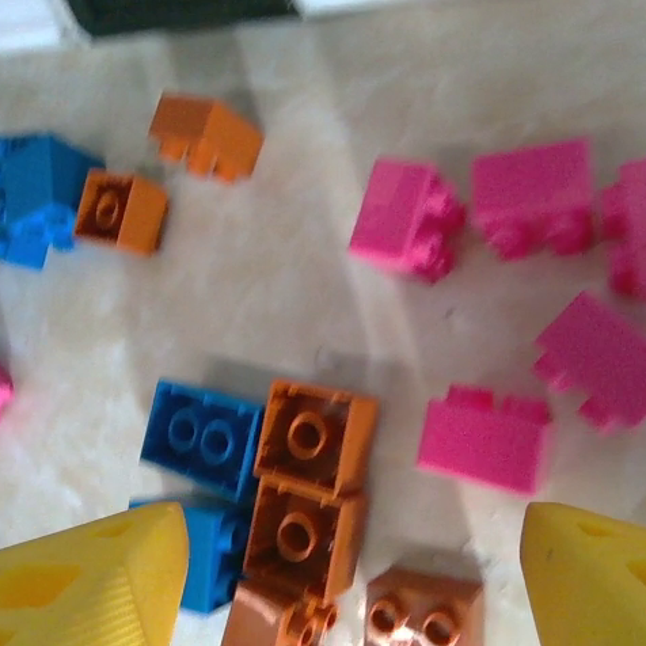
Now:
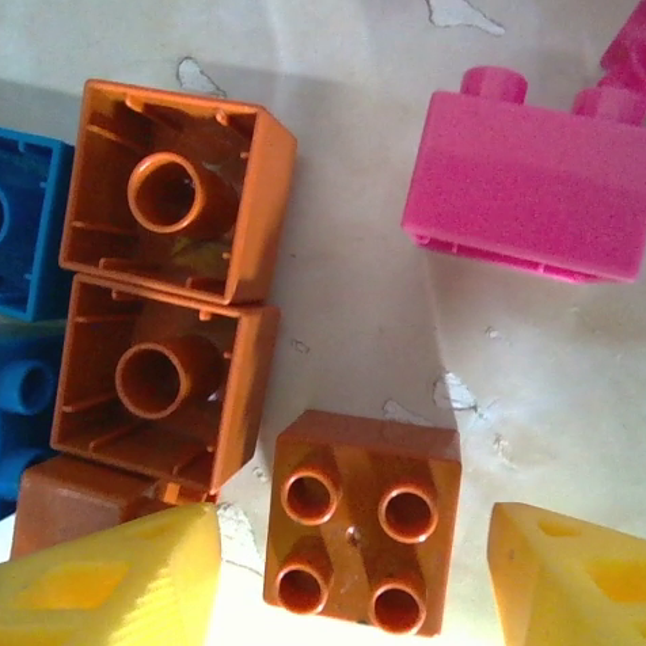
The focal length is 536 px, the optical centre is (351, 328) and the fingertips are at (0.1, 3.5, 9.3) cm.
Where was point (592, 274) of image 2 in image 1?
[514, 491]
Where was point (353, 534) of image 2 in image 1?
[409, 643]
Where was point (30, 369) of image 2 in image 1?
[236, 527]
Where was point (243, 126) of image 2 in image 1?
[345, 403]
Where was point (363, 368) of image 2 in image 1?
[418, 533]
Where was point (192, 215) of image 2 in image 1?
[319, 447]
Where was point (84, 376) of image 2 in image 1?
[262, 533]
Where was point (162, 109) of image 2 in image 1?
[305, 395]
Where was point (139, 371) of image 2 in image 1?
[289, 532]
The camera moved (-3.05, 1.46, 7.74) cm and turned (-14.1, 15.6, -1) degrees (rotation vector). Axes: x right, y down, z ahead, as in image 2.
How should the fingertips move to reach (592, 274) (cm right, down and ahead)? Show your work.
In image 1: (514, 491)
Lens distortion: small
Corrected for the turn = (514, 491) rotated by (14.1, -15.6, 1) degrees = (358, 351)
Parallax in x = 358 − 592 = -234 px
Pixels from centre = 358 − 351 = 7 px
Depth = (focal length × move right − pixels from centre × move ahead) ÷ parallax = (536 × (-3.05) − 7 × 7.74) ÷ (-234) = (-1634.8 − 54.18) ÷ (-234) = -1688.98 ÷ (-234) = 7.2 cm
Right of the camera = (x − centre x) × depth ÷ focal length = (592 − 351) × 7.2 ÷ 536 = 3.2 cm
Down from the camera = (y − centre y) × depth ÷ focal length = (274 − 328) × 7.2 ÷ 536 = -0.7 cm
From the fingertips = (right, down, depth) − fingertips = (3.2, -0.7, 7.2) − (0.1, 3.5, 9.3) = (3.1, -4.2, -2.1) cm
Between the fingers? no
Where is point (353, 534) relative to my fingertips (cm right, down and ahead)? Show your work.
In image 1: (409, 643)
Lens distortion: small
Corrected for the turn = (409, 643) rotated by (14.1, -15.6, 1) degrees = (259, 486)
Parallax in x = 259 − 353 = -94 px
Pixels from centre = 259 − 351 = -92 px
Depth = (focal length × move right − pixels from centre × move ahead) ÷ parallax = (536 × (-3.05) − (-92) × 7.74) ÷ (-94) = (-1634.8 − (-712.08)) ÷ (-94) = -922.72 ÷ (-94) = 9.8 cm
Right of the camera = (x − centre x) × depth ÷ focal length = (353 − 351) × 9.8 ÷ 536 = 0.0 cm
Down from the camera = (y − centre y) × depth ÷ focal length = (534 − 328) × 9.8 ÷ 536 = 3.8 cm
From the fingertips = (right, down, depth) − fingertips = (0.0, 3.8, 9.8) − (0.1, 3.5, 9.3) = (-0.1, 0.3, 0.5) cm
Between the fingers? yes
